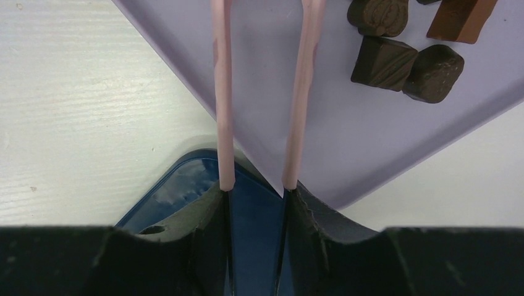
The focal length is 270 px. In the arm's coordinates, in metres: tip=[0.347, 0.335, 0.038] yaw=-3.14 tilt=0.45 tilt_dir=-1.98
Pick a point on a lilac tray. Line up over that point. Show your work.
Lilac tray: at (376, 131)
Where the gripper would land: (252, 162)
Error right in the picture ≈ 0.083 m
Error up in the picture ≈ 0.013 m
Picture right, in the arm's axes = (cos(yaw), sin(yaw)) = (cos(-3.14), sin(-3.14)) = (-1.000, -0.002)
Picture up, in the arm's axes = (-sin(yaw), cos(yaw)) = (0.002, -1.000)
Move = error right × picture right + error up × picture up = 0.083 × (-1.000, -0.002) + 0.013 × (0.002, -1.000) = (-0.083, -0.013) m
Goal = tip + move = (0.347, 0.335) + (-0.083, -0.013) = (0.264, 0.322) m
Distance to move = √((-0.083)² + (-0.013)²) = 0.084 m
Lined up before the move (within 0.02 m)? 0.084 ≥ 0.02, so no
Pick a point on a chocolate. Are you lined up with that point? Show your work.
Chocolate: at (437, 68)
Where the gripper would land: (252, 162)
Error right in the picture ≈ 0.101 m
Error up in the picture ≈ 0.057 m
Picture right, in the arm's axes = (cos(yaw), sin(yaw)) = (cos(-3.14), sin(-3.14)) = (-1.000, -0.002)
Picture up, in the arm's axes = (-sin(yaw), cos(yaw)) = (0.002, -1.000)
Move = error right × picture right + error up × picture up = 0.101 × (-1.000, -0.002) + 0.057 × (0.002, -1.000) = (-0.101, -0.057) m
Goal = tip + move = (0.347, 0.335) + (-0.101, -0.057) = (0.246, 0.278) m
Distance to move = √((-0.101)² + (-0.057)²) = 0.116 m
Lined up (within 0.02 m)? 0.116 ≥ 0.02, so no
